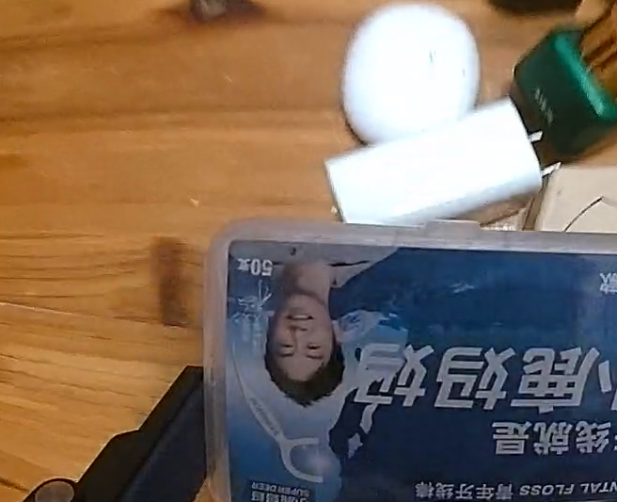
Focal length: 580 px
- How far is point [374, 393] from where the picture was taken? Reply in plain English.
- The camera is separated from point [374, 393] by 9.5 cm.
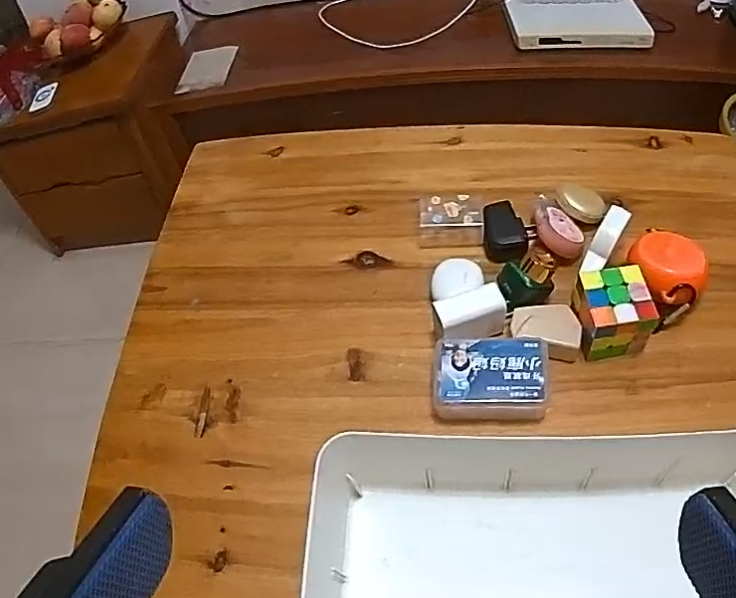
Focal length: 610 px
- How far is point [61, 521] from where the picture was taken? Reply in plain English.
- The camera is separated from point [61, 521] by 113.7 cm.
